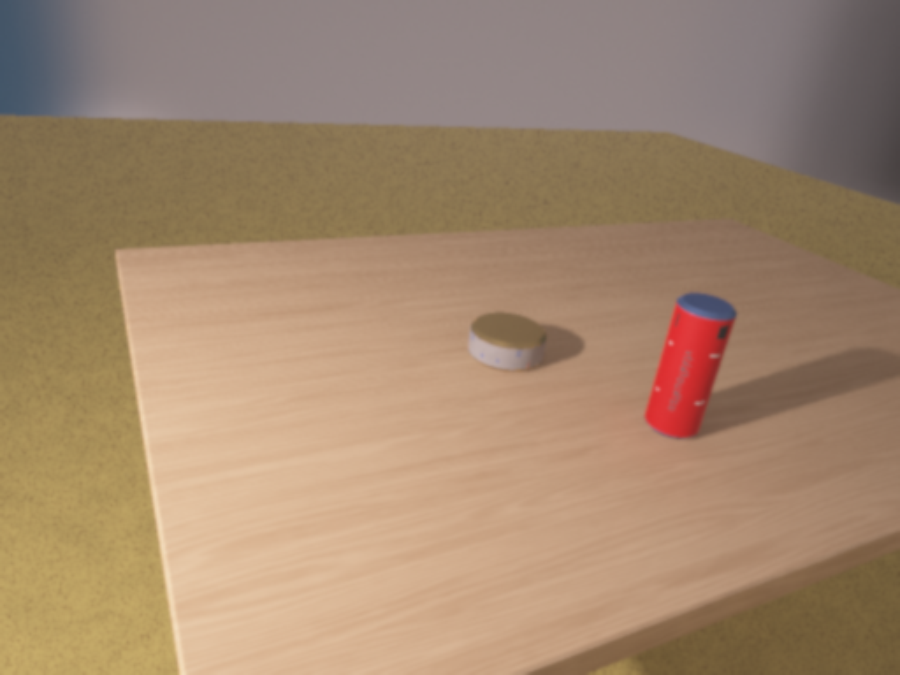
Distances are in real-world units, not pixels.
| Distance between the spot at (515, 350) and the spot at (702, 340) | 19.4 centimetres |
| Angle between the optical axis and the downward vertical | 63 degrees |
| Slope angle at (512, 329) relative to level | 0 degrees |
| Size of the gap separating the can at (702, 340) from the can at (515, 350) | 12.7 centimetres |
